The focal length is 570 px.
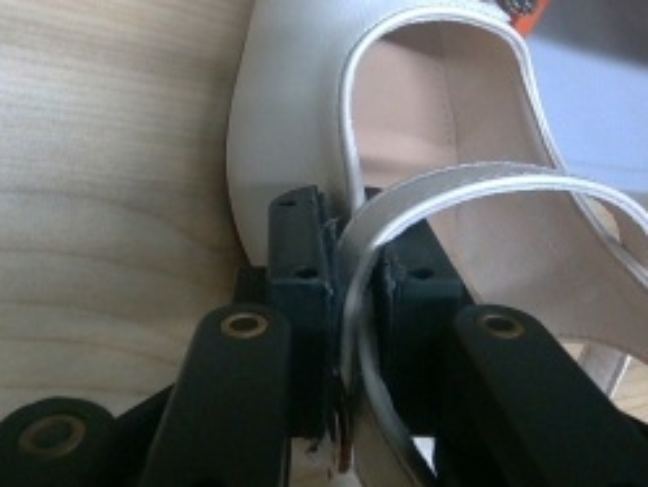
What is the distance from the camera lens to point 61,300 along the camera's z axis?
12.5cm

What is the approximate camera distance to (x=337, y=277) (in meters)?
0.091

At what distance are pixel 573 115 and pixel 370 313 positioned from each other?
0.603 ft

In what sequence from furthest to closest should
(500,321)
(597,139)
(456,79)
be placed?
(597,139) > (456,79) > (500,321)

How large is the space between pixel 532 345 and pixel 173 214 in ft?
0.323

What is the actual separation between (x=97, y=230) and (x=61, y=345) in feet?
0.091

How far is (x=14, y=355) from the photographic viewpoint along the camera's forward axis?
118mm

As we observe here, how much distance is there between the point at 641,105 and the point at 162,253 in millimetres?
231

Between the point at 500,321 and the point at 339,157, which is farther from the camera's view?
the point at 339,157

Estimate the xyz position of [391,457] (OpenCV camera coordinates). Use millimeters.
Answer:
(9, 29, 80)

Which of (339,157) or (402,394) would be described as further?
(339,157)

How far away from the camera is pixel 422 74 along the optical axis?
0.593ft

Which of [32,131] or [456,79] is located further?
[456,79]

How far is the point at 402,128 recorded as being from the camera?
0.585 ft

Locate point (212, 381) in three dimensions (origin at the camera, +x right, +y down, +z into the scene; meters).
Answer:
(-0.013, 0.015, 0.063)

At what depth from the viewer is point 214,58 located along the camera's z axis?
15.8cm

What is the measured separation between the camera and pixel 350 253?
0.093 metres

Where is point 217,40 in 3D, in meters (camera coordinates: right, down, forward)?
(-0.031, -0.059, 0.159)

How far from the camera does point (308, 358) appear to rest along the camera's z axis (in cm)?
8.2

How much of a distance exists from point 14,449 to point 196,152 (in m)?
0.105

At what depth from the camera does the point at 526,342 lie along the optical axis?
0.071 meters

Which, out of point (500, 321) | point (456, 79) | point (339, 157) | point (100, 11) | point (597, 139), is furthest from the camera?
point (597, 139)
